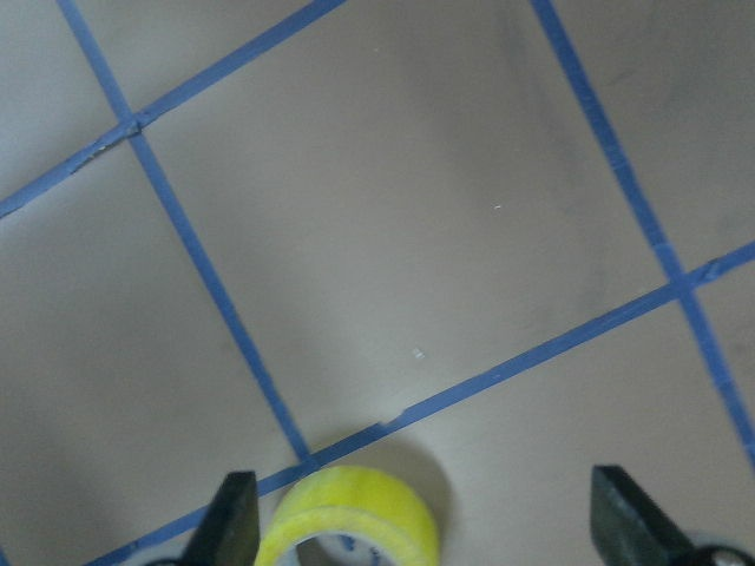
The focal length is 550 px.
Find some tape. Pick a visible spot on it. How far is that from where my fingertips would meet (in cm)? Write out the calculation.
Where the fingertips would meet: at (420, 482), depth ~ 16.0 cm
Tape: at (362, 518), depth ~ 29.5 cm
Forward = object depth - fingertip depth = 29.5 - 16.0 = 13.5 cm
Right of the fingertips ~ -2.1 cm
Down from the fingertips ~ 6.8 cm
Total distance = sqrt(forward**2 + right**2 + down**2) = sqrt(13.5**2 + (-2.1)**2 + 6.8**2) = 15.3 cm
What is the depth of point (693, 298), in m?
0.309
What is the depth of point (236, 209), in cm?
33.1
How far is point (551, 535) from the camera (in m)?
0.337
